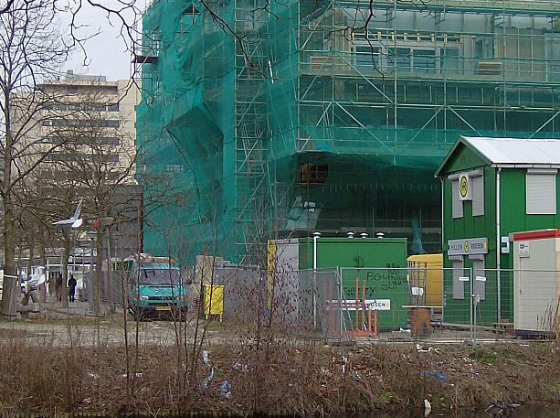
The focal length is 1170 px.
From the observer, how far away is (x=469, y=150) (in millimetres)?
35552

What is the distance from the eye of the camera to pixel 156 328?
2659cm

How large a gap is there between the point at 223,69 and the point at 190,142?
8220mm

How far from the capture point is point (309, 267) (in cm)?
3032

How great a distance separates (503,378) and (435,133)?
24.8m

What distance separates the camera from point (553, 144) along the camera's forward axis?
35.6 metres

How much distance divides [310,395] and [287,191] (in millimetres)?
27630

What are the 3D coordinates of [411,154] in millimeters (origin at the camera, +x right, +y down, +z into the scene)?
(5269, -2195, 46672)

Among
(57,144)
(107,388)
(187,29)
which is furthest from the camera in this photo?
(57,144)

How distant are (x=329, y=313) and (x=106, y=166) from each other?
21850 millimetres

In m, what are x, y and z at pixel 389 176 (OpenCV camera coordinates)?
(4.69, -1.37, 49.87)

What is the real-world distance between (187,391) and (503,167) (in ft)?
51.8

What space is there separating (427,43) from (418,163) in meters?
5.02

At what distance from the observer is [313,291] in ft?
81.2

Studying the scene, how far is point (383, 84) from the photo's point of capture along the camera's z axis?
149 ft

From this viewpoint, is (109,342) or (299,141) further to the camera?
(299,141)

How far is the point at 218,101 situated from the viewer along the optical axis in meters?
51.3

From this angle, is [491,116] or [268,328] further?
[491,116]

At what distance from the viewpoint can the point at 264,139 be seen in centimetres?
4917

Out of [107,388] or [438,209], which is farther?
[438,209]

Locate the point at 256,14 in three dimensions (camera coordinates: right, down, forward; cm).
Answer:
(-96, -786, 4688)

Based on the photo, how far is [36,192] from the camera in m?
40.2

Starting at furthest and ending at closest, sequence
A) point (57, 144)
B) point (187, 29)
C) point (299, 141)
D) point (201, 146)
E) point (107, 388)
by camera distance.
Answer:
point (201, 146) > point (299, 141) > point (57, 144) > point (107, 388) > point (187, 29)
